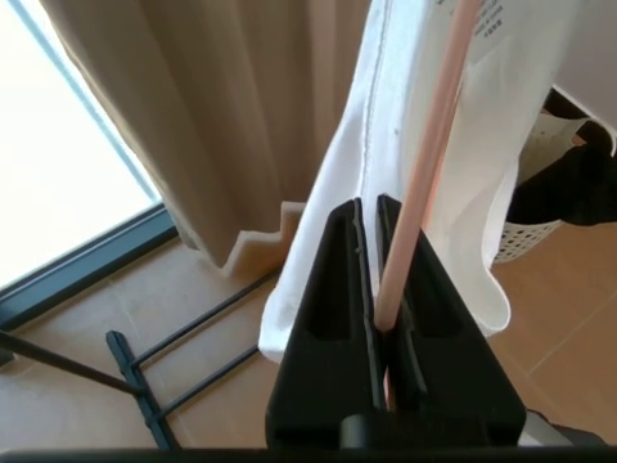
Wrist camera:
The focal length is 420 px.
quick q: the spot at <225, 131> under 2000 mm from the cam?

Yep

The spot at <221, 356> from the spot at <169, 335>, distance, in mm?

175 mm

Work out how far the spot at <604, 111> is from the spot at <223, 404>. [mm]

1589 mm

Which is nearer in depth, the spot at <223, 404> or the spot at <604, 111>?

The spot at <223, 404>

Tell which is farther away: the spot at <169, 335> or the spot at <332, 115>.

The spot at <169, 335>

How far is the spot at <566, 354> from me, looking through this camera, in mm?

1155 mm

